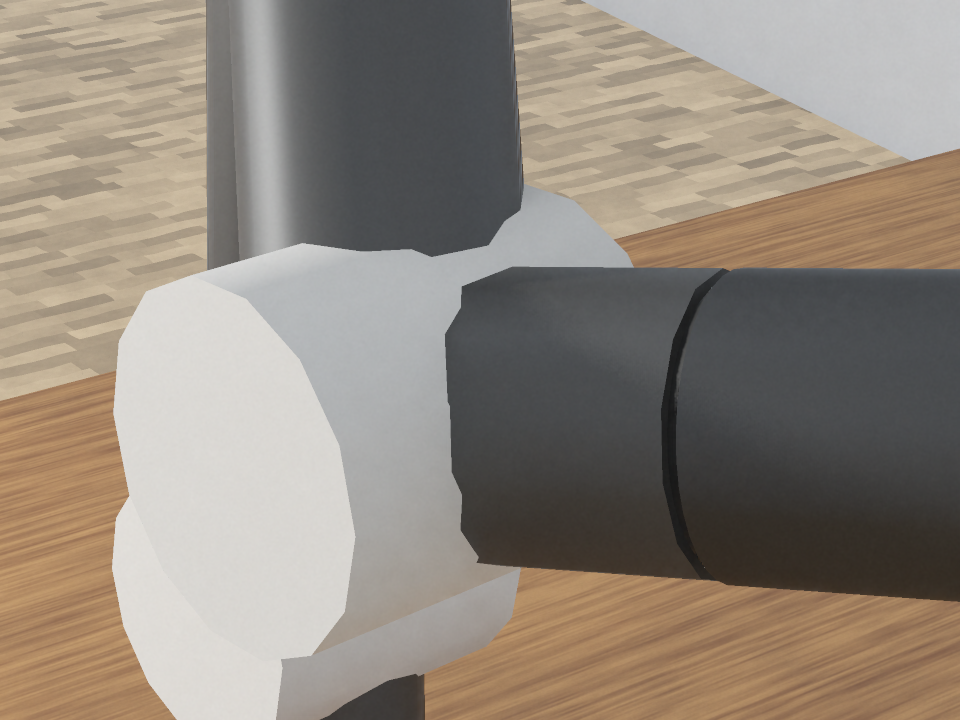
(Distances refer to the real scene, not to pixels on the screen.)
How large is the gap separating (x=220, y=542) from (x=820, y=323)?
124 millimetres

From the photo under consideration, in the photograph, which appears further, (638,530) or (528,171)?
(528,171)

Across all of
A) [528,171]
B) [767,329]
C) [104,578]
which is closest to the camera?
[767,329]

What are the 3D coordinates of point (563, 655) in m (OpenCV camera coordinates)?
(0.030, 0.108, 0.919)

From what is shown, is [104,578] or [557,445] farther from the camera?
[104,578]

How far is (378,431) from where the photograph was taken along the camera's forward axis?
44.3 centimetres

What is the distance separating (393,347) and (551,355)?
29mm

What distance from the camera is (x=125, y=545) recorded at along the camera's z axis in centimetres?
67.0

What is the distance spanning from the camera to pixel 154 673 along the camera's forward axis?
2.217 feet

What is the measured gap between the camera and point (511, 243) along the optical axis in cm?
48.2

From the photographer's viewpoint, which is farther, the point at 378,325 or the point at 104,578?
the point at 104,578

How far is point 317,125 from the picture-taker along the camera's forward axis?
0.479 m

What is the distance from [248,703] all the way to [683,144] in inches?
124.72

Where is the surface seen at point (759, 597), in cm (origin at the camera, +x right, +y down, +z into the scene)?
(10.7, 9.1, 96.0)

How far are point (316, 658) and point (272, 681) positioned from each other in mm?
12

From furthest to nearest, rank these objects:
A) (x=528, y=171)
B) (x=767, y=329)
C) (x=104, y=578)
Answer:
(x=528, y=171) → (x=104, y=578) → (x=767, y=329)

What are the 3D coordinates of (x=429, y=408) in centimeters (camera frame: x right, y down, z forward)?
(-0.9, 0.9, 45.1)

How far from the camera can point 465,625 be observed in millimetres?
672

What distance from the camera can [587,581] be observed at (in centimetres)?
97.3

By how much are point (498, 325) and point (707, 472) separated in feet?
0.166

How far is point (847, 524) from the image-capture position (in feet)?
1.382

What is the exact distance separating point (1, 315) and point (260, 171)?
2.692 metres

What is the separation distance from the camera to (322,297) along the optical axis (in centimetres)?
45.4
